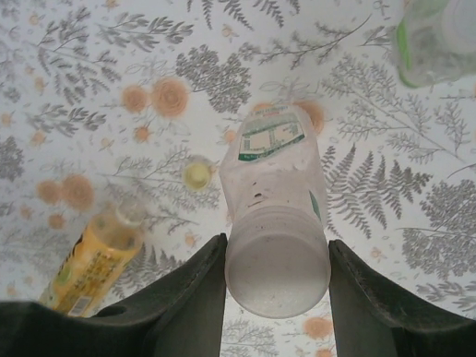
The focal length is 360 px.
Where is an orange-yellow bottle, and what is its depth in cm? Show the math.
Position in the image: (110, 241)
Opposite edges: (76, 243), (121, 272)
Span in pixels = sqrt((121 - 76)^2 + (272 - 243)^2) = 54 px
Physical span: about 5.7 cm
Depth = focal length * physical span / span in pixels = 360 * 5.7 / 54 = 38.0 cm
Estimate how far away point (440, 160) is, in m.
0.352
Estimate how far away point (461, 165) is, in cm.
34.9
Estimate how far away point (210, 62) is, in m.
0.369
